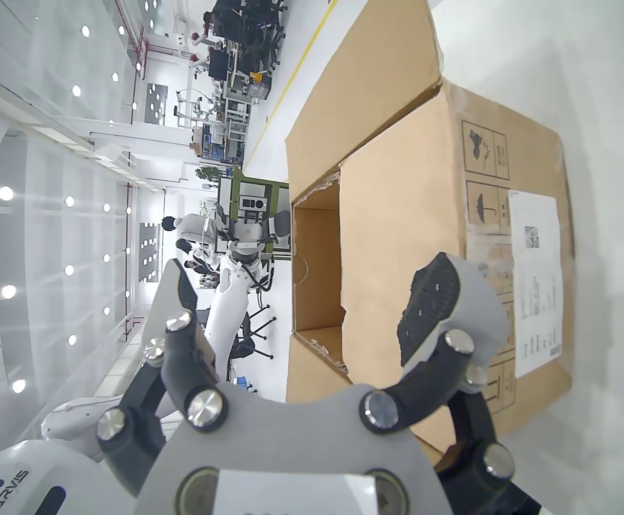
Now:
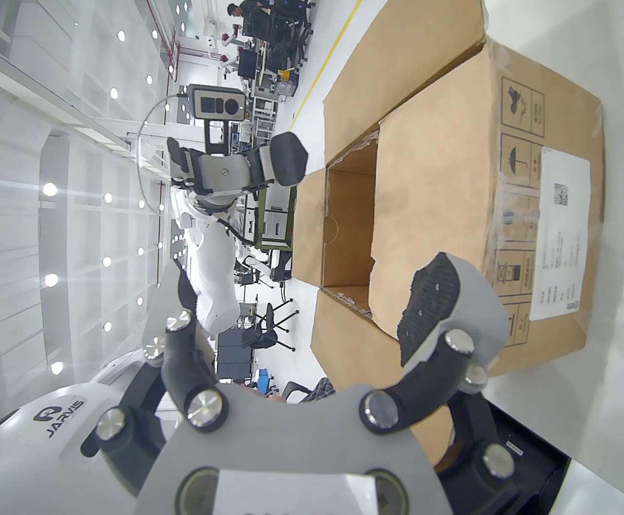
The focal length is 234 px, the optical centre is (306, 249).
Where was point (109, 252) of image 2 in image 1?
[72, 259]
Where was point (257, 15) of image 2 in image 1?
[228, 16]
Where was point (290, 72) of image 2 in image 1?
[262, 75]
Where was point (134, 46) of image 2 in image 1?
[99, 42]
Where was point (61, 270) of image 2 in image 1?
[19, 280]
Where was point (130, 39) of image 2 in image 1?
[95, 34]
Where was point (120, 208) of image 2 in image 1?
[83, 212]
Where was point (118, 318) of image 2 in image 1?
[83, 330]
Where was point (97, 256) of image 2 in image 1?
[58, 265]
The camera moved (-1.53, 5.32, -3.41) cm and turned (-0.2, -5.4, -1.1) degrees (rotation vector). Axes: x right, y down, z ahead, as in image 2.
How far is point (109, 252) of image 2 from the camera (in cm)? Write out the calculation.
Same point in image 1: (72, 259)
Lens distortion: too large to triangulate
Depth by eye ≈ 458.0 cm
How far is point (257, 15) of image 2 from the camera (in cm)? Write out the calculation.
Same point in image 1: (228, 16)
Lens distortion: too large to triangulate
Depth by eye ≈ 300.2 cm
